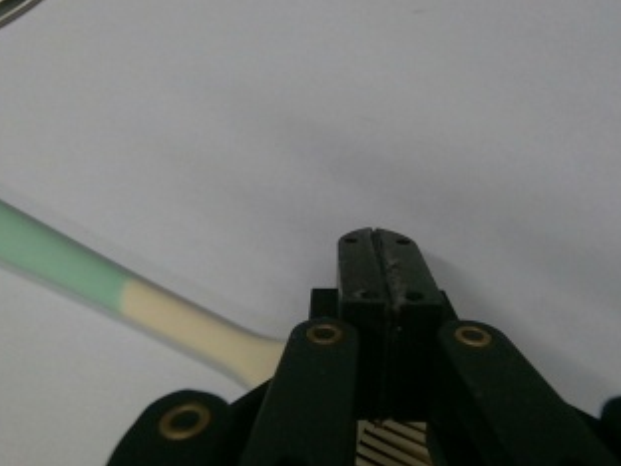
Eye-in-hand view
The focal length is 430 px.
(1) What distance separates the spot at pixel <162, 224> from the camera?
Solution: 13.2 centimeters
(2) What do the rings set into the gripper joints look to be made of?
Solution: They look like brass or a similar yellowish metal.
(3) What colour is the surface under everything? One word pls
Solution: White
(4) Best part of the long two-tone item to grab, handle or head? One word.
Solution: Handle
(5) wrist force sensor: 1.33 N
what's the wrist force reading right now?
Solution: 1.33 N
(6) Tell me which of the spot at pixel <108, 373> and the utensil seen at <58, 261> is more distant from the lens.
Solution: the utensil seen at <58, 261>
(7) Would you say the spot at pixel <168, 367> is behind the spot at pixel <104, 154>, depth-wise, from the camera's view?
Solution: no
